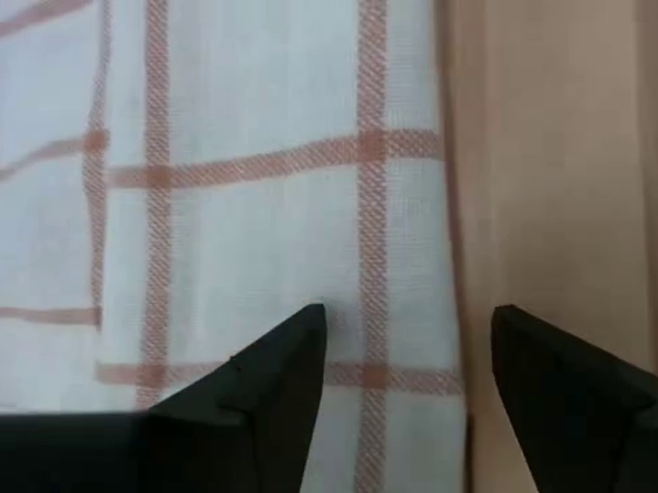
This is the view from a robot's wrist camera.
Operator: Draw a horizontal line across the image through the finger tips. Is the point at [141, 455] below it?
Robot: Yes.
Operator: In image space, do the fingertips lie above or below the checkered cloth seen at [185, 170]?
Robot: In the frame, the fingertips are below the checkered cloth seen at [185, 170].
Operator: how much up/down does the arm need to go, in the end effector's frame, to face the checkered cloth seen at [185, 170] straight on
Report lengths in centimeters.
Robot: About 3.4 cm up.
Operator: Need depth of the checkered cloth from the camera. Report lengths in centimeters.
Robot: About 12.8 cm from the camera.
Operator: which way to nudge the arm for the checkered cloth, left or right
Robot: My answer: left.
